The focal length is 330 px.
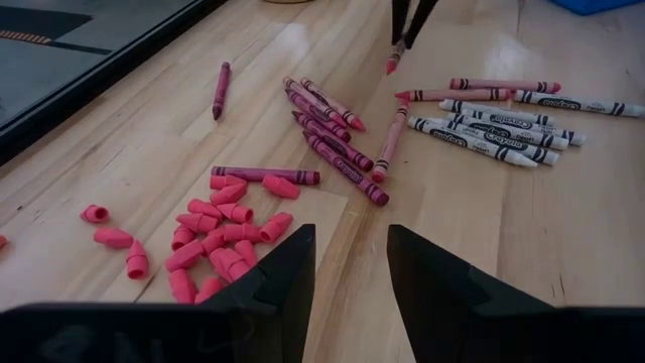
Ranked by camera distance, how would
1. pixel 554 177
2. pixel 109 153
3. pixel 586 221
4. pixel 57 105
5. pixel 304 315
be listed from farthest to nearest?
pixel 57 105 → pixel 109 153 → pixel 554 177 → pixel 586 221 → pixel 304 315

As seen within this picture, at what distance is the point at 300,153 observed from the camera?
0.818ft

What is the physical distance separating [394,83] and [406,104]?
3.6 cm

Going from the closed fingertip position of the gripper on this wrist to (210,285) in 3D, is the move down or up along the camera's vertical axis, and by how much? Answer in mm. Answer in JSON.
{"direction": "down", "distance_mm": 35}

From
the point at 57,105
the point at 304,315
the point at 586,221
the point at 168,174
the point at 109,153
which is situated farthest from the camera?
the point at 57,105

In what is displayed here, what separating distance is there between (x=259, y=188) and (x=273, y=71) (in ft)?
0.515

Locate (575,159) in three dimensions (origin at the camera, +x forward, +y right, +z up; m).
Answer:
(0.221, 0.172, 0.017)

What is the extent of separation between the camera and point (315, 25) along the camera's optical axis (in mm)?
393

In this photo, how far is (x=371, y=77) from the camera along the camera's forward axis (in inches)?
12.18

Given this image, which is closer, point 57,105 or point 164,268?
point 164,268

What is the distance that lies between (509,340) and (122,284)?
0.678 feet

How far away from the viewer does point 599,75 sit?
27.8 centimetres

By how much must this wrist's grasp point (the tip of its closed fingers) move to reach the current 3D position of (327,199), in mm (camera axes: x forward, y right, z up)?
(109, -9, 9)

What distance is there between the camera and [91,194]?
0.242m

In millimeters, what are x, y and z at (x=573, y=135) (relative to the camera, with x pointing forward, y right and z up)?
(226, 174, 34)

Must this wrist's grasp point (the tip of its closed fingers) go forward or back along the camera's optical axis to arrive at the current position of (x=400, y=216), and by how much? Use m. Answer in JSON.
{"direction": "forward", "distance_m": 0.095}

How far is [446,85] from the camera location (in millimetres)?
289

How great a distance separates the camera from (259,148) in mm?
258

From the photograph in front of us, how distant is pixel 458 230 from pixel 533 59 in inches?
8.43

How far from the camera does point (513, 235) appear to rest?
18.9 centimetres

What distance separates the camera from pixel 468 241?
189 mm

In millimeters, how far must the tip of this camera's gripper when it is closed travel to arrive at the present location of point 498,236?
122

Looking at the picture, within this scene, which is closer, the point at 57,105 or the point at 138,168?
the point at 138,168

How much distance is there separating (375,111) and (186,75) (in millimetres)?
209

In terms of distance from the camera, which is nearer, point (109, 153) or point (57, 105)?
point (109, 153)

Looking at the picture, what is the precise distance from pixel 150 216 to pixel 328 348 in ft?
0.488

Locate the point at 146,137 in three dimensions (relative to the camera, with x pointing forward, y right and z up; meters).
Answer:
(0.282, -0.154, 0.040)
